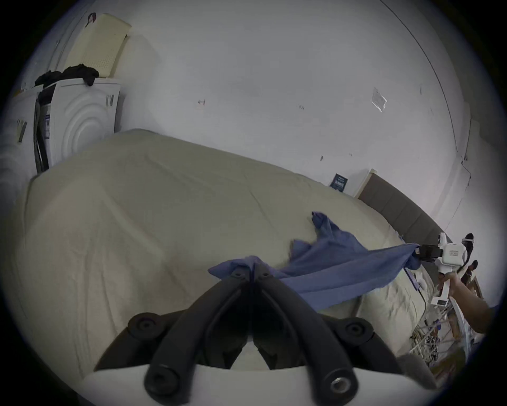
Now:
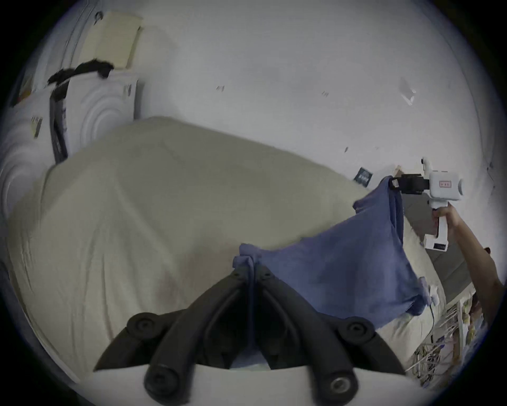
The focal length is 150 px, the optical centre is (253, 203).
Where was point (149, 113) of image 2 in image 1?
[129, 126]
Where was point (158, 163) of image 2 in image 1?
[147, 176]
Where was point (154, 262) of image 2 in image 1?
[160, 274]
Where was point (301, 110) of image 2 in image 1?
[278, 123]
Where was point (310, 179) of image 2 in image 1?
[290, 188]
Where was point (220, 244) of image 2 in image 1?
[222, 251]
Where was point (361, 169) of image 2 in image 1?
[336, 175]
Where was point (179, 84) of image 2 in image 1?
[160, 97]
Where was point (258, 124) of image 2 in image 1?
[237, 138]
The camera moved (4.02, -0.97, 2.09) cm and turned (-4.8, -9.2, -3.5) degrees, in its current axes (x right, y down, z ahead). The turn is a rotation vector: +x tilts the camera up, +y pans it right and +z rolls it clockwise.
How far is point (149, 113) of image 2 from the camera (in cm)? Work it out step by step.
Same point in image 1: (129, 126)
Lens distortion: too large to triangulate
Estimated depth ≈ 80.7 cm
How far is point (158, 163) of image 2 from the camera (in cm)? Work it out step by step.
Same point in image 1: (147, 176)
Lens distortion: too large to triangulate
Estimated depth ≈ 38.1 cm
